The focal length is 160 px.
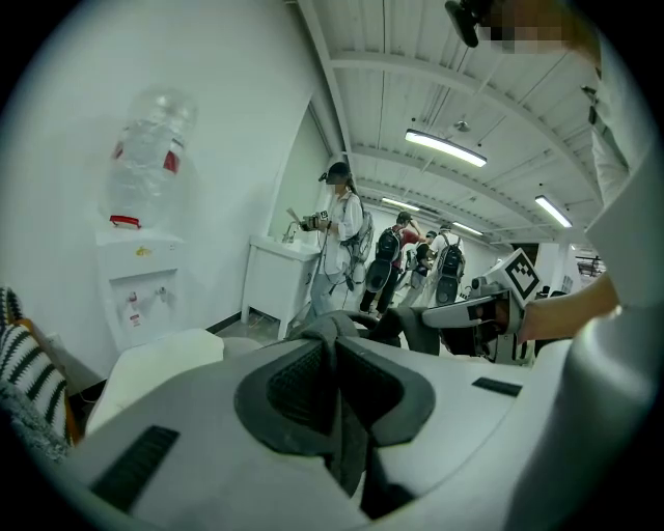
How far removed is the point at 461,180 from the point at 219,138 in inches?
150.57

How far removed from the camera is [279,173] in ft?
4.365

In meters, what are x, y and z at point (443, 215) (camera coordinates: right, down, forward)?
(3.408, -1.362, 3.952)

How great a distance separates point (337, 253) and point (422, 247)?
1.971 m

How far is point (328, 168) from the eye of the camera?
9.496 ft

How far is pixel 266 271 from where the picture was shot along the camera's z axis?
1.269m

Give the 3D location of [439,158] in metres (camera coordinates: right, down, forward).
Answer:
(2.054, -1.919, 2.239)

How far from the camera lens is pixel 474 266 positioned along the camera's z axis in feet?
12.578

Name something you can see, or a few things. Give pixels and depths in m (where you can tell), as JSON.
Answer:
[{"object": "grey strap", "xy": [338, 409]}, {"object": "water dispenser", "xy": [141, 275]}, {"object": "white cabinet", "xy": [275, 284], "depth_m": 1.267}]

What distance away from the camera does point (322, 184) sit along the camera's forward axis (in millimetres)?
2936

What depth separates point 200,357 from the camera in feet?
1.400

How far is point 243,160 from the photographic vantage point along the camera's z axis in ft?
2.920

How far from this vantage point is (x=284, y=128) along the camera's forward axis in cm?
112.1

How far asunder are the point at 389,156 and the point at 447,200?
228.2 centimetres

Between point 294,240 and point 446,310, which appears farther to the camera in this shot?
point 294,240

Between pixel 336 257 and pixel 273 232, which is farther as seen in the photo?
pixel 273 232

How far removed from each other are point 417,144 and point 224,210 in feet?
10.027
